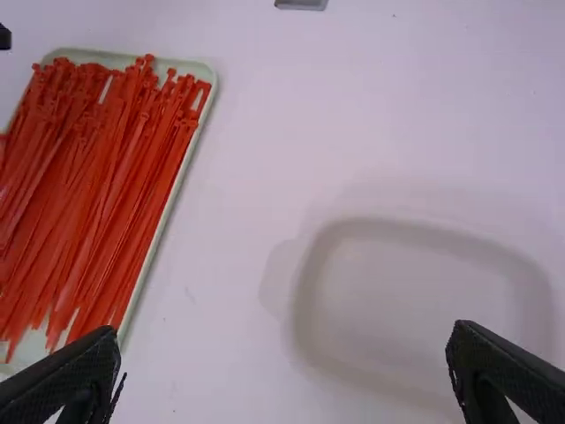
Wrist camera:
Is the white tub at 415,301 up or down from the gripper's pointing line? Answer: Move down.
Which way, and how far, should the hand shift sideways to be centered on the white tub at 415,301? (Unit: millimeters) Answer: From here, 110 mm to the right.
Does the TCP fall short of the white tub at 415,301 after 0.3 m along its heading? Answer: No
